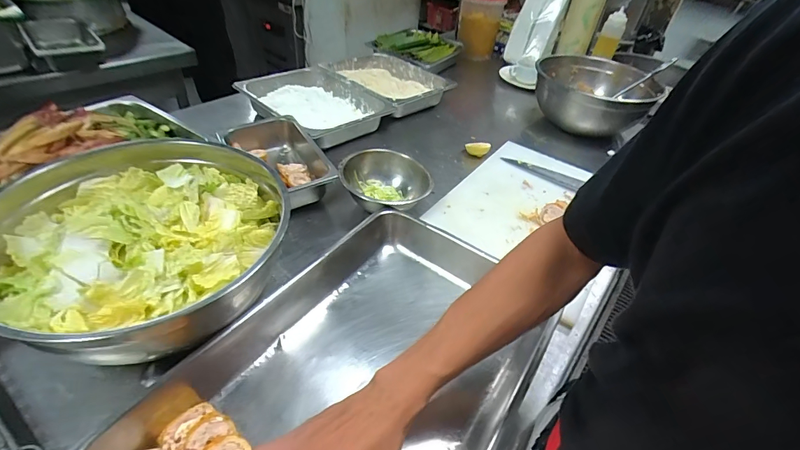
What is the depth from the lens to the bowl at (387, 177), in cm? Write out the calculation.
Opposite edges: (340, 180), (433, 180)
Actual size across the view ≈ 17.3 cm
Apparent size = 433 - 340 = 93 px
Focal length ≈ 400 px
Distance = focal length × actual size / apparent size = 400 × 17.3 / 93 = 74.4 cm
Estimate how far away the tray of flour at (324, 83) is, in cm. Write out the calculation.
Opposite edges: (234, 85), (393, 110)
Actual size across the view ≈ 40.3 cm
Apparent size = √((393 - 234)² + (110 - 85)²) = 161 px
Distance = focal length × actual size / apparent size = 400 × 40.3 / 161 = 100.1 cm
